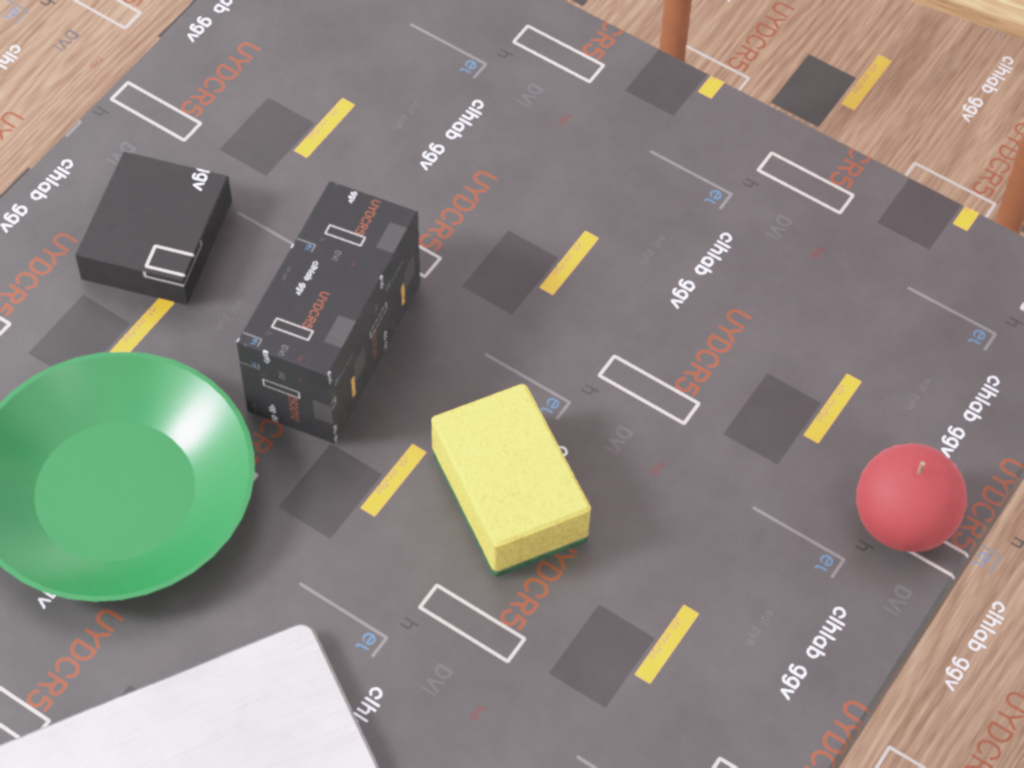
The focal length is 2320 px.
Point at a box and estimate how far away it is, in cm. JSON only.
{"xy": [330, 312], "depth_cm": 129.8}
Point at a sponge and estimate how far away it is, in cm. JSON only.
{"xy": [510, 480], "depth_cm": 128.3}
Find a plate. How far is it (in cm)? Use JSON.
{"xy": [118, 475], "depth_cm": 132.2}
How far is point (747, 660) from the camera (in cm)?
127.0
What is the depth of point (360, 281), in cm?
130.9
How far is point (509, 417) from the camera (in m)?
1.305
